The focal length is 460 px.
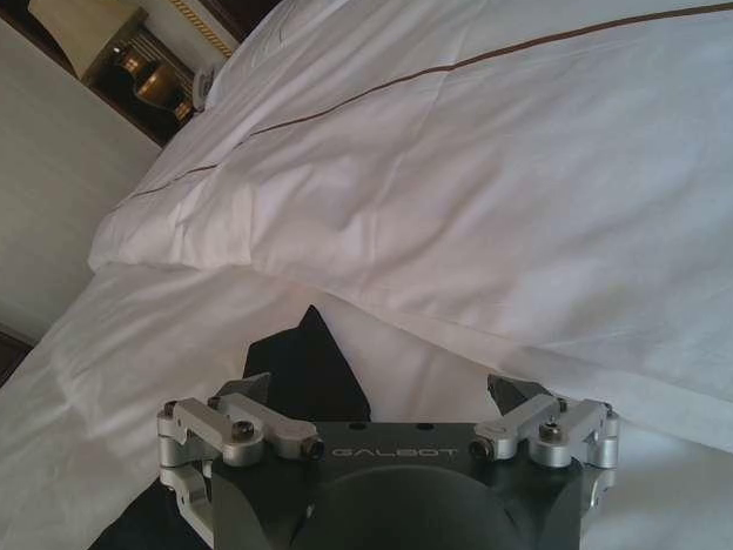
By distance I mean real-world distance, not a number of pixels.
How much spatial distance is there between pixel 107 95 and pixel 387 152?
344.9cm

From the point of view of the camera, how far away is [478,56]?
12.23 inches

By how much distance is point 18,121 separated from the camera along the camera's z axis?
2.858 meters

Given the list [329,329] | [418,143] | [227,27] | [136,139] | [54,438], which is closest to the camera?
[418,143]

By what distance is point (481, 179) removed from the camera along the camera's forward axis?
0.252 meters

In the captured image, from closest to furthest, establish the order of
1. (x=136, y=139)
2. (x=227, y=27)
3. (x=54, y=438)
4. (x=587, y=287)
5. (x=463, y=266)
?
1. (x=587, y=287)
2. (x=463, y=266)
3. (x=54, y=438)
4. (x=227, y=27)
5. (x=136, y=139)

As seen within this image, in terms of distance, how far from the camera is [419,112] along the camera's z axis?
32.6 cm

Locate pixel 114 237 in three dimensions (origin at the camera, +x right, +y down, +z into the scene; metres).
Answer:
(-0.621, -0.091, 1.115)

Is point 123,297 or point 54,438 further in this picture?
point 123,297

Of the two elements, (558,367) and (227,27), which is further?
(227,27)

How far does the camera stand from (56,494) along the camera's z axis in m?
0.530

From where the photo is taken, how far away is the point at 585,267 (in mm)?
196

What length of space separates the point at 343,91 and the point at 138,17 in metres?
2.084

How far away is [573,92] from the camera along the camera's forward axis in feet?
0.781

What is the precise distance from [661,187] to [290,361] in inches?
10.12

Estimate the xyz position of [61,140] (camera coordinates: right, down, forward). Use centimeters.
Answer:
(-202.7, -89.5, 299.6)

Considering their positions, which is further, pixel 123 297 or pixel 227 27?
pixel 227 27

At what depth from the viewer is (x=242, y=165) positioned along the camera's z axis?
517 mm

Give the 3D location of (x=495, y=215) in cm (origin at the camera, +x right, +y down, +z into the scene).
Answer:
(6.5, -3.0, 23.5)

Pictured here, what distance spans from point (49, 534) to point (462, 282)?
533 mm

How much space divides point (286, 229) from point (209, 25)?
200.0 centimetres

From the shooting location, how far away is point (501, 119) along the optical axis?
264 millimetres

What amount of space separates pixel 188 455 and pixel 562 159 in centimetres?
20.6
